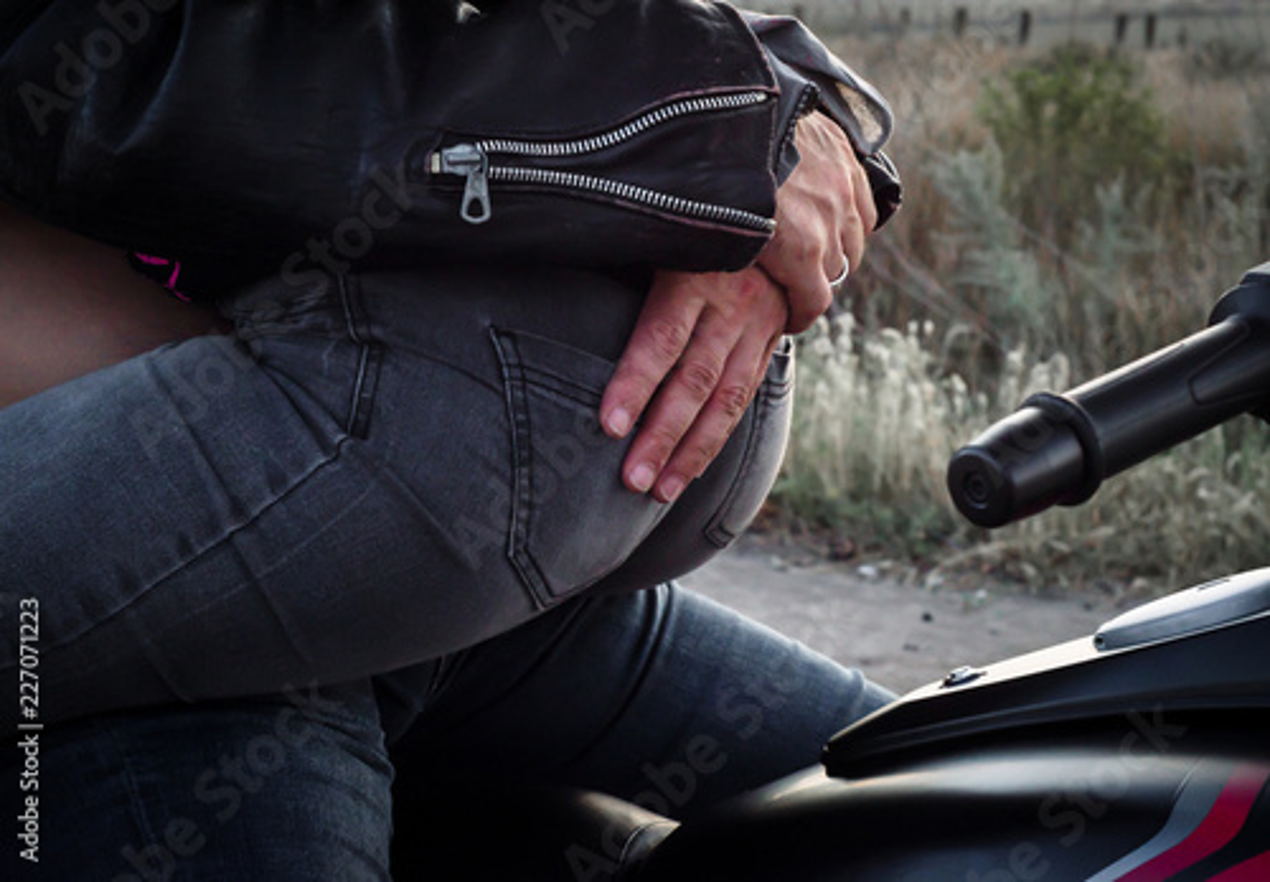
If you measured straight from the jacket zipper at 590,184 to pixel 387,16 with a ruler, what would you get?
A: 20.4 cm B: 11.8 cm C: 6.9 cm
Answer: B
Give the depth of pixel 387,16 relative to the camera.
A: 111.1 cm B: 232.2 cm
Answer: A
Pixel 374,341 is how far from pixel 834,199?
A: 17.4 cm B: 26.9 cm C: 11.3 cm D: 7.3 cm
Answer: B
Does the jacket zipper sit beyond the 80 cm mark from the camera?
A: No B: Yes
Answer: B
the depth at pixel 222,685?
A: 110.0 cm B: 53.7 cm
Answer: A
what is distance of pixel 374,341 to the camera
A: 26.2 cm B: 53.6 cm C: 109.7 cm D: 224.3 cm
Answer: C
What's the range from the camera to pixel 834,199?
A: 54.1 cm B: 187.7 cm C: 124.0 cm D: 81.9 cm
Answer: C
